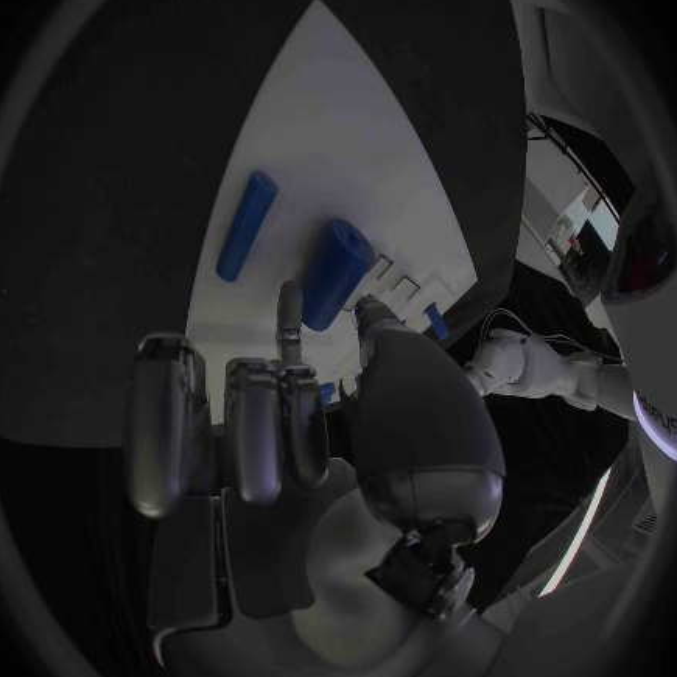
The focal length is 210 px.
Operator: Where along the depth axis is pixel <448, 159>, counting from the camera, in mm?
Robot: ~117 millimetres.
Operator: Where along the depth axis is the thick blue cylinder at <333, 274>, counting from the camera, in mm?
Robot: ~114 millimetres.
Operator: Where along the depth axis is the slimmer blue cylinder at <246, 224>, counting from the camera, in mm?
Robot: ~83 millimetres.
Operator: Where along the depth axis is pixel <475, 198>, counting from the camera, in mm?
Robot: ~159 millimetres.
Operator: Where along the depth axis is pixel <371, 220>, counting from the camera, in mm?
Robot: ~132 millimetres.
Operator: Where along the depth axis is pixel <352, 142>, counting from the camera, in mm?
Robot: ~88 millimetres.
